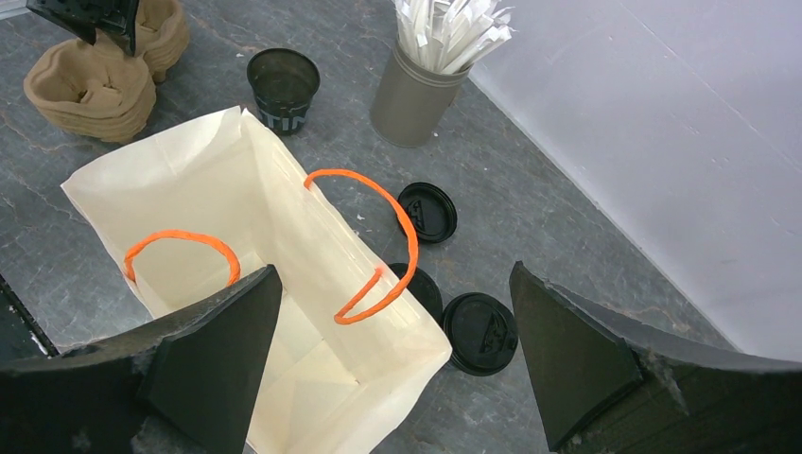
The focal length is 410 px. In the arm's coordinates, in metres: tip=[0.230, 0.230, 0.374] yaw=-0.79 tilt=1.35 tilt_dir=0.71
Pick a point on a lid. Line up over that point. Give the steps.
Lid: pixel (479, 328)
Spot straight below the gripper: (306, 379)
Gap right in the image ≈ 0.170 m
Gap up in the image ≈ 0.045 m
Image right, in the arm's axes = (cos(yaw), sin(yaw)) = (cos(-0.79), sin(-0.79)) = (0.704, -0.710)
Image up, in the arm's axes = (-sin(yaw), cos(yaw)) = (0.710, 0.704)
Move = gap right · image right + gap up · image up = 0.170 · (0.704, -0.710) + 0.045 · (0.710, 0.704) = (0.152, -0.089) m
Goal = tip + move = (0.230, 0.230) + (0.152, -0.089) = (0.382, 0.141) m
Length of the move = √(0.152² + (-0.089)²) = 0.176 m
Already lined up (within 0.02 m)? 0.176 ≥ 0.02, so no
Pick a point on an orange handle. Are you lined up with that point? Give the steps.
Orange handle: pixel (408, 222)
Spot straight below the gripper: (306, 379)
Gap right in the image ≈ 0.018 m
Gap up in the image ≈ 0.043 m
Image right, in the arm's axes = (cos(yaw), sin(yaw)) = (cos(-0.79), sin(-0.79)) = (0.704, -0.710)
Image up, in the arm's axes = (-sin(yaw), cos(yaw)) = (0.710, 0.704)
Move = gap right · image right + gap up · image up = 0.018 · (0.704, -0.710) + 0.043 · (0.710, 0.704) = (0.043, 0.017) m
Goal = tip + move = (0.230, 0.230) + (0.043, 0.017) = (0.273, 0.247) m
Length of the move = √(0.043² + 0.017²) = 0.046 m
Lined up (within 0.02 m)? 0.046 ≥ 0.02, so no
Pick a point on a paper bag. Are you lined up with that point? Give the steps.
Paper bag: pixel (207, 179)
Spot straight below the gripper: (306, 379)
Gap right in the image ≈ -0.100 m
Gap up in the image ≈ 0.109 m
Image right, in the arm's axes = (cos(yaw), sin(yaw)) = (cos(-0.79), sin(-0.79)) = (0.704, -0.710)
Image up, in the arm's axes = (-sin(yaw), cos(yaw)) = (0.710, 0.704)
Move = gap right · image right + gap up · image up = -0.100 · (0.704, -0.710) + 0.109 · (0.710, 0.704) = (0.007, 0.148) m
Goal = tip + move = (0.230, 0.230) + (0.007, 0.148) = (0.237, 0.378) m
Length of the move = √(0.007² + 0.148²) = 0.148 m
Lined up (within 0.02 m)? 0.148 ≥ 0.02, so no
